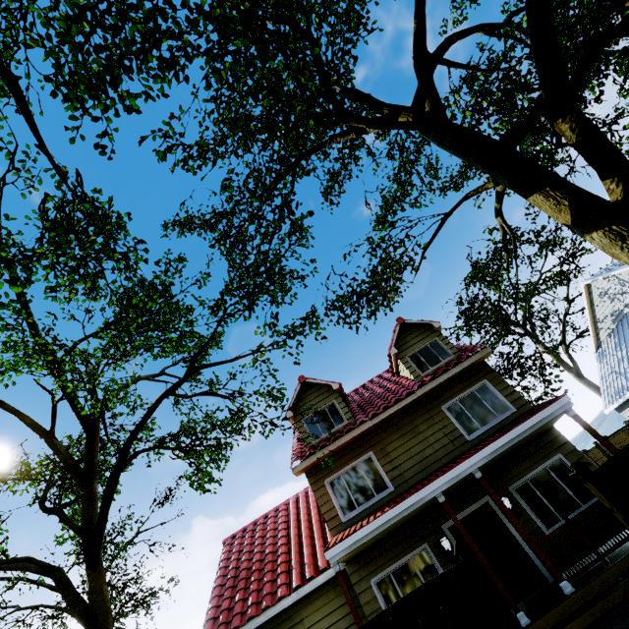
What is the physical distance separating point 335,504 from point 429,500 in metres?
3.40

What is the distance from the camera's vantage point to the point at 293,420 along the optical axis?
12953mm

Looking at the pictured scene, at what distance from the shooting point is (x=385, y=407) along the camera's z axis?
38.9 ft

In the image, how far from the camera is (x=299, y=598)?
9797mm

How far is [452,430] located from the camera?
1101 cm

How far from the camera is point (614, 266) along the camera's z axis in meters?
20.2

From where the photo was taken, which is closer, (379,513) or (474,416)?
(379,513)

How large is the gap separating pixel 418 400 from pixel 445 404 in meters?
0.96

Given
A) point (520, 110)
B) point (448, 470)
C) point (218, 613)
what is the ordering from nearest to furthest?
point (448, 470) → point (520, 110) → point (218, 613)

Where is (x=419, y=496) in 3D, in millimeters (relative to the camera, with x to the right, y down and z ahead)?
(2811, 4896, 8445)

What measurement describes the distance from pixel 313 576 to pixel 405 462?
4725 millimetres

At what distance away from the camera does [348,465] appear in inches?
443

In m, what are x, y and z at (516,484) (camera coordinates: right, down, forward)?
(6.20, 5.21, 9.66)

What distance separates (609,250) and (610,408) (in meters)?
23.3

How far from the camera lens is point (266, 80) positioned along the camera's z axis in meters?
4.28

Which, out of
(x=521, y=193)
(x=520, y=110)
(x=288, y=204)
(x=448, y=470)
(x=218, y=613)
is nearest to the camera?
(x=521, y=193)

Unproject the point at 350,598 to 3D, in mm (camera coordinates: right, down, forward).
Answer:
(886, 7005, 7770)

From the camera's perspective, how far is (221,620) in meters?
10.2

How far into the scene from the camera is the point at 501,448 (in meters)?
8.63

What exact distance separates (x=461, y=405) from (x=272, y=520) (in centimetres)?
946

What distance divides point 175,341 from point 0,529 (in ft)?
24.6

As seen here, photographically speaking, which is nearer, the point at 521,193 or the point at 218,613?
the point at 521,193
